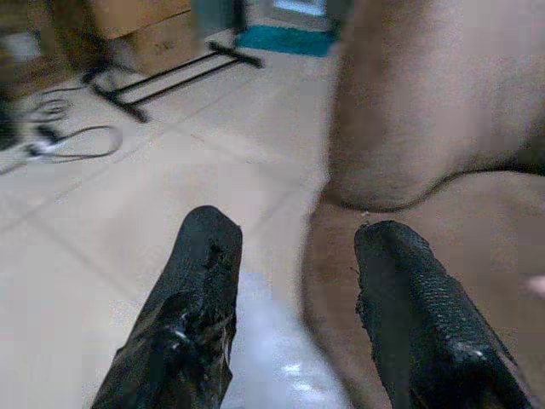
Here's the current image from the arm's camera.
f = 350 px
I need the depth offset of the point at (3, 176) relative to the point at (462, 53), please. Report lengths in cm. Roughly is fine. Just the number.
69

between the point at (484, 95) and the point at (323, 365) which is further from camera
point at (484, 95)

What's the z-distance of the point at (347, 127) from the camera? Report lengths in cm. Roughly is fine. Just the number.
42

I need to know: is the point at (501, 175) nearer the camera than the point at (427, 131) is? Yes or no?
No.

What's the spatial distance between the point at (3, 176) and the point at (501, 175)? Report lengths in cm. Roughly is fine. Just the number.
135

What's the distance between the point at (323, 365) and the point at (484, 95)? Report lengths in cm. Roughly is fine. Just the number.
41

